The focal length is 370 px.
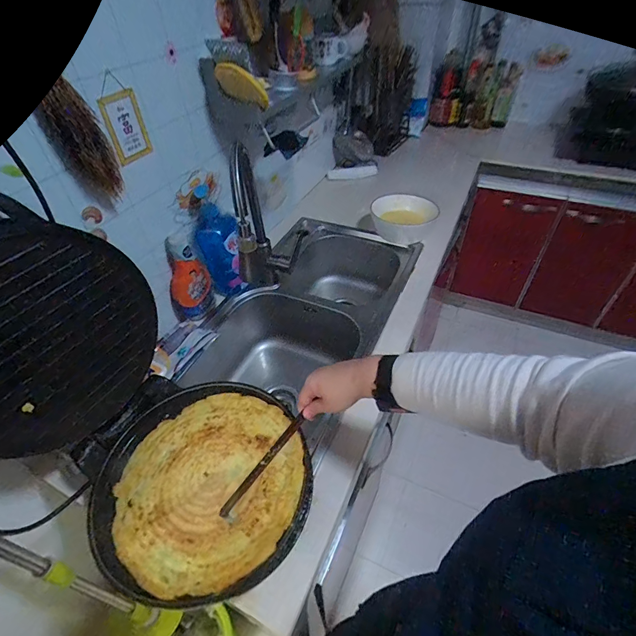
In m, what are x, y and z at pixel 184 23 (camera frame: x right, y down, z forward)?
(-0.235, -0.519, 0.648)

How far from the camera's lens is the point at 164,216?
744 millimetres

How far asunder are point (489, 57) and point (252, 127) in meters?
1.05

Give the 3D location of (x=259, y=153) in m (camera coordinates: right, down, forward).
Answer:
(-0.147, -0.413, 0.922)

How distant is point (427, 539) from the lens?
50.44 inches

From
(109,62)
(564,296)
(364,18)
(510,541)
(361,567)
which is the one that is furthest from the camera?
(564,296)

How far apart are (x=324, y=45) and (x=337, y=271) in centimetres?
60.6

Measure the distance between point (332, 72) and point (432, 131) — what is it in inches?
33.12

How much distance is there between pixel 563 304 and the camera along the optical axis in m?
1.97

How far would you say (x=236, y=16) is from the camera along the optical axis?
0.70m

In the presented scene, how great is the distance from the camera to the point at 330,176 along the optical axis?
53.18 inches

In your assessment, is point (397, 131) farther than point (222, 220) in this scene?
Yes

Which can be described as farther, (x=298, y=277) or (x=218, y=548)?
(x=298, y=277)

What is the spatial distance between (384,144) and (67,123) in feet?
4.20

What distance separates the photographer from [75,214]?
22.64 inches

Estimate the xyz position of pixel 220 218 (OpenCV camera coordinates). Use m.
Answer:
(-0.216, -0.221, 0.816)

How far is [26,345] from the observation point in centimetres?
49.2

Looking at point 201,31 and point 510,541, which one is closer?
point 510,541

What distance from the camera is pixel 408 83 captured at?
46.08 inches

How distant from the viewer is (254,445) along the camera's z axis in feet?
1.96

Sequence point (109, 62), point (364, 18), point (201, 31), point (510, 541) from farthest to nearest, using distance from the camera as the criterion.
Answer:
point (364, 18) → point (201, 31) → point (109, 62) → point (510, 541)

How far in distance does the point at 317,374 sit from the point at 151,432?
305 millimetres

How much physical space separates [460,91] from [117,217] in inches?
61.63
